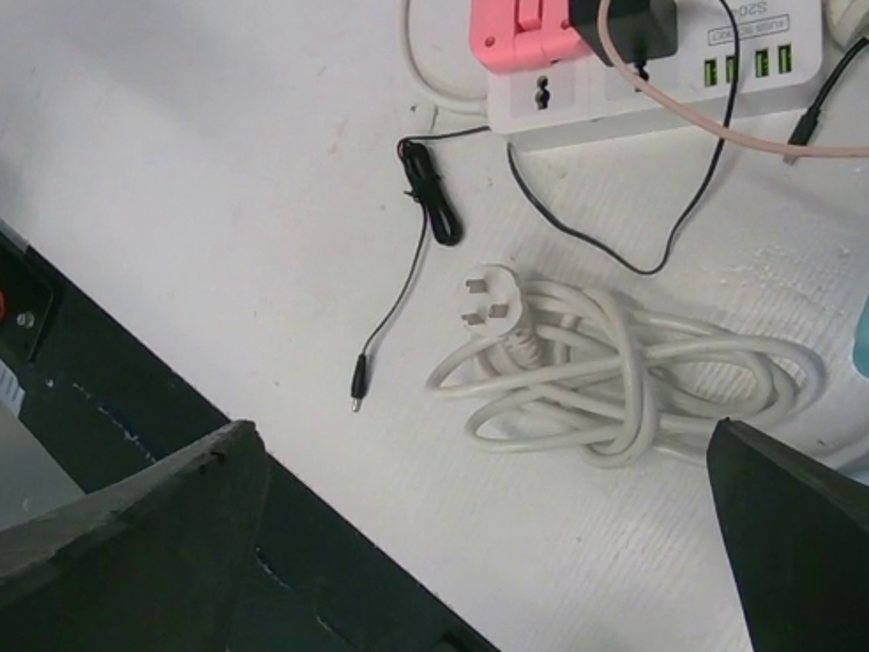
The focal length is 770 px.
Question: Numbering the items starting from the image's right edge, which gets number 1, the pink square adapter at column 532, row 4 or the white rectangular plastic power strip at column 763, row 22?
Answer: the white rectangular plastic power strip

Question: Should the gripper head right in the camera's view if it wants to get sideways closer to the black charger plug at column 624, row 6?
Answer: yes

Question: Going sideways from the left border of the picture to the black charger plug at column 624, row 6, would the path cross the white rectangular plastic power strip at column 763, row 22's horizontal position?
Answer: no

